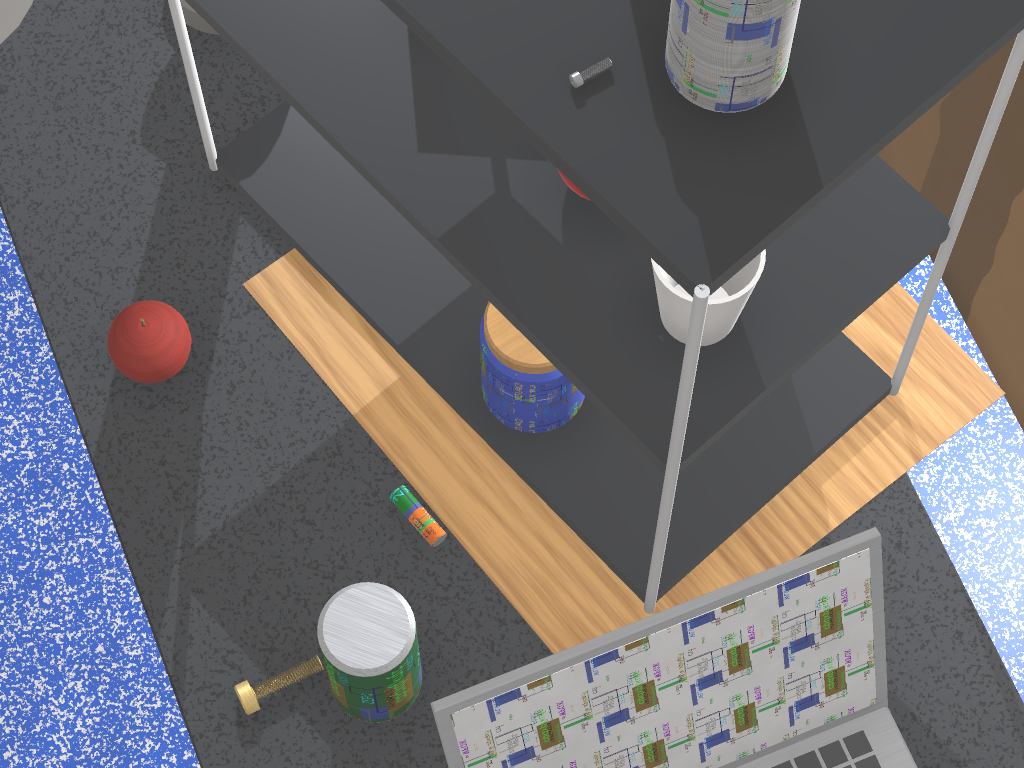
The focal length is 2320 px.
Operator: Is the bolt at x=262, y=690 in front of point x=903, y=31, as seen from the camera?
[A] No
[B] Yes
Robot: A
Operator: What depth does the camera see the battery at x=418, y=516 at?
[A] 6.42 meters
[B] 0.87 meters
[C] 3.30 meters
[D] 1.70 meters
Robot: D
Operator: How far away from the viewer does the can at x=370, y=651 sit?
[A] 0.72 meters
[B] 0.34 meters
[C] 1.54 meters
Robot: C
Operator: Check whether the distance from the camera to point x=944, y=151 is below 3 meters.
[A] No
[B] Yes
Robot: B
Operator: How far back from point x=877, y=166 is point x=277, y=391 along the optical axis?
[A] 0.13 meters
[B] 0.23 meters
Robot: B
